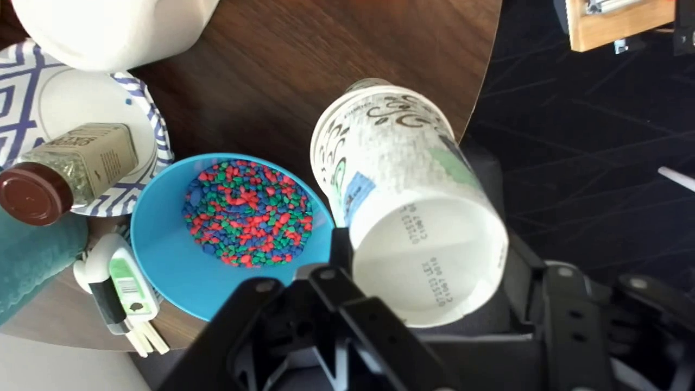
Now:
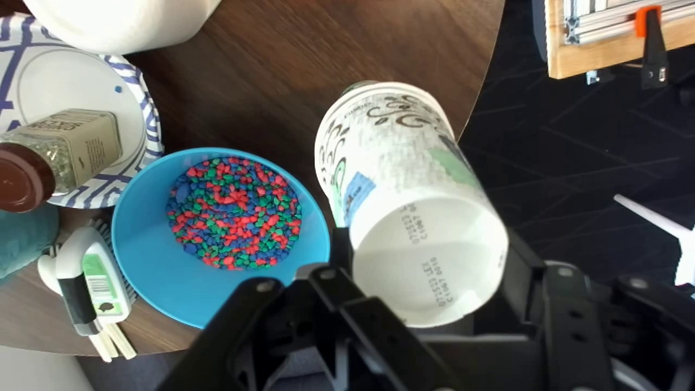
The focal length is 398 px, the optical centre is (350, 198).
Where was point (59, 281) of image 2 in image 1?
[90, 285]
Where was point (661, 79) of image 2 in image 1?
[694, 44]
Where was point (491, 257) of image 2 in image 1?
moved
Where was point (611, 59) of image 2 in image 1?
[640, 25]
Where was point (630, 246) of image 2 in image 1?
[679, 221]
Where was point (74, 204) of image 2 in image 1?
[97, 213]
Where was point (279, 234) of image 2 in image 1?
[292, 231]
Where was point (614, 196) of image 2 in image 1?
[659, 169]
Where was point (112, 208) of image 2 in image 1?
[130, 215]
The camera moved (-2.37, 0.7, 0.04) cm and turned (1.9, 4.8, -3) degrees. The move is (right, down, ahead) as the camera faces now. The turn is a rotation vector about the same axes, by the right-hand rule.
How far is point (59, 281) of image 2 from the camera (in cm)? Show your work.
Same point in image 1: (90, 285)
Lens distortion: small
Corrected for the turn = (90, 285) rotated by (-1.9, -4.8, 3) degrees = (32, 289)
Parallax in x = 32 - 59 = -27 px
Pixels from centre = 32 - 350 = -318 px
Depth = (focal length * move right - pixels from centre * move ahead) / parallax = (398 * (-2.37) - (-318) * 0.04) / (-27) = (-943.26 - (-12.72)) / (-27) = -930.54 / (-27) = 34.5 cm
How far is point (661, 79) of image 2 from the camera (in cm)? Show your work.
Same point in image 1: (694, 44)
Lens distortion: small
Corrected for the turn = (694, 44) rotated by (-1.9, -4.8, 3) degrees = (643, 84)
Parallax in x = 643 - 661 = -18 px
Pixels from centre = 643 - 350 = 293 px
Depth = (focal length * move right - pixels from centre * move ahead) / parallax = (398 * (-2.37) - 293 * 0.04) / (-18) = (-943.26 - 11.72) / (-18) = -954.98 / (-18) = 53.1 cm
